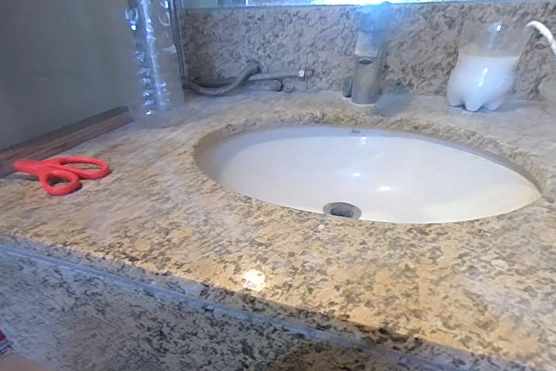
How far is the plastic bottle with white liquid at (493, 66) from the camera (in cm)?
58.1
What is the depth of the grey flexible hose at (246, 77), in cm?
74.0
